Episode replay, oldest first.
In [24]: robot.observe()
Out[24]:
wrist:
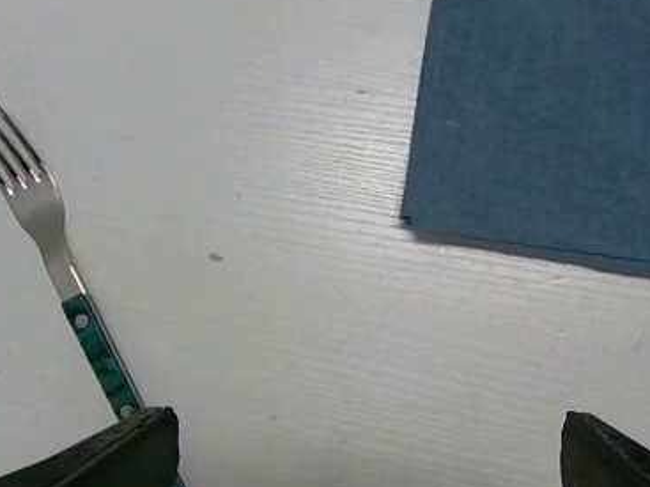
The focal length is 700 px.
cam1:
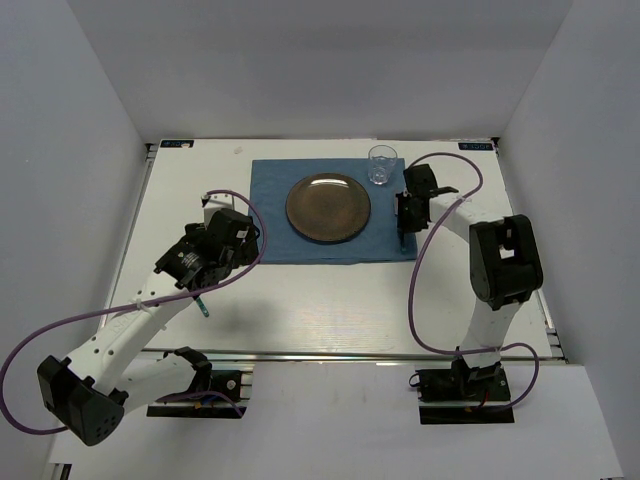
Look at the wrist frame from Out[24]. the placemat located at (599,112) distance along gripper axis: 19.9 cm
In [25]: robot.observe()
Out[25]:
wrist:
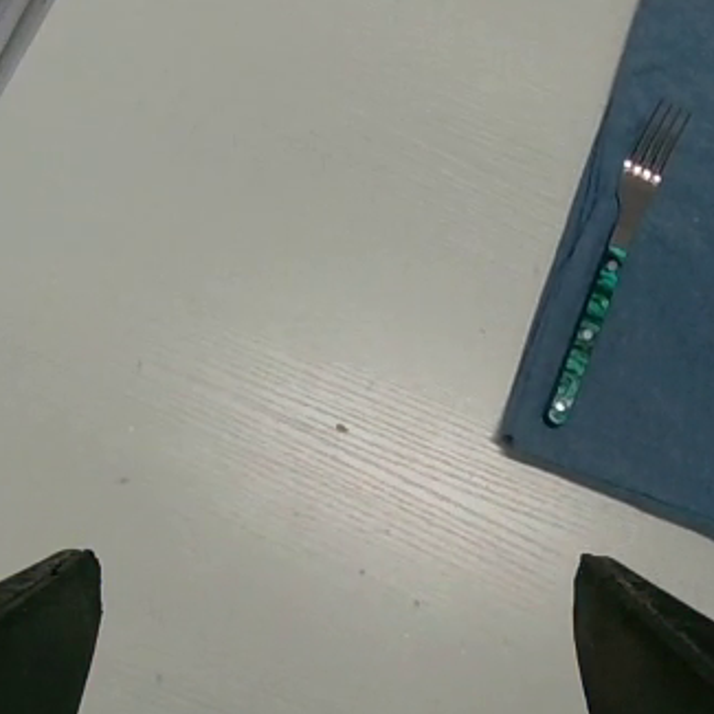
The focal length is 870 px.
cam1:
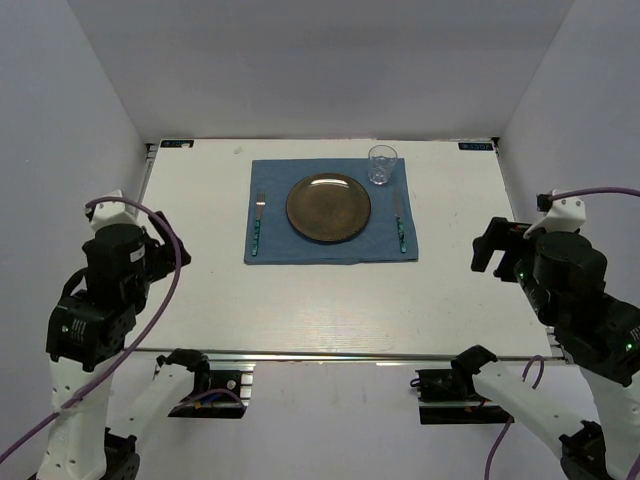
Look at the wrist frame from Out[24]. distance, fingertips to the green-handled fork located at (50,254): 24.4 cm
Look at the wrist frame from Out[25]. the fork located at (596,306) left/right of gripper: Right
